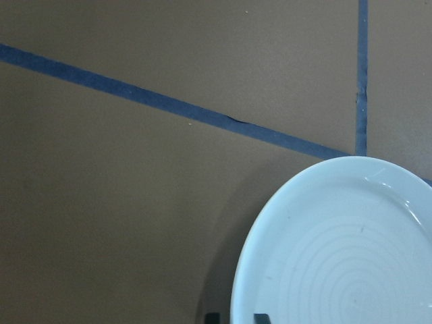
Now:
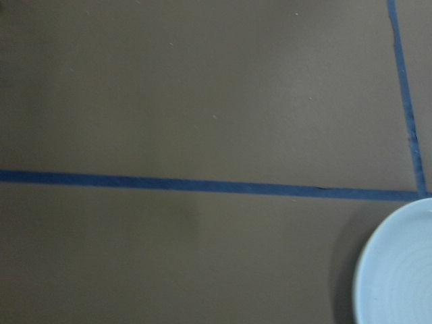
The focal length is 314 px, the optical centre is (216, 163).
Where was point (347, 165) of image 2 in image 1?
[273, 101]
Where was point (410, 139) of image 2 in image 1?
[358, 94]
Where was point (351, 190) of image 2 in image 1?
[271, 133]
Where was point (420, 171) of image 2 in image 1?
[362, 134]
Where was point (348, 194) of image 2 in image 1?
[267, 136]
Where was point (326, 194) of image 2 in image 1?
[237, 128]
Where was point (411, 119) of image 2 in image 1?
[363, 73]
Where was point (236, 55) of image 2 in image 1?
out of view
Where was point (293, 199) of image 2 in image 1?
[190, 122]
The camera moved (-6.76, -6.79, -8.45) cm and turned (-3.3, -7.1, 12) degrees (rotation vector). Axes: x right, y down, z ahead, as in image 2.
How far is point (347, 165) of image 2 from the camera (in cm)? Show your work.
Same point in image 1: (273, 101)
Lens distortion: small
With the camera's turn undone = (273, 101) rotated by (3.3, 7.1, -12) degrees = (298, 65)
Disparity in y = 65 - 165 = -100 px
Pixels from centre = 65 - 163 = -98 px
Depth = (focal length · move down - pixels from centre · move ahead) / disparity = (314 · (-6.79) - (-98) · (-8.45)) / (-100) = (-2132.06 - 828.1) / (-100) = -2960.16 / (-100) = 29.6 cm
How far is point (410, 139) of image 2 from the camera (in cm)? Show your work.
Same point in image 1: (358, 94)
Lens distortion: small
With the camera's turn undone = (358, 94) rotated by (3.3, 7.1, -12) degrees = (389, 35)
Disparity in y = 35 - 139 = -104 px
Pixels from centre = 35 - 163 = -128 px
Depth = (focal length · move down - pixels from centre · move ahead) / disparity = (314 · (-6.79) - (-128) · (-8.45)) / (-104) = (-2132.06 - 1081.6) / (-104) = -3213.66 / (-104) = 30.9 cm
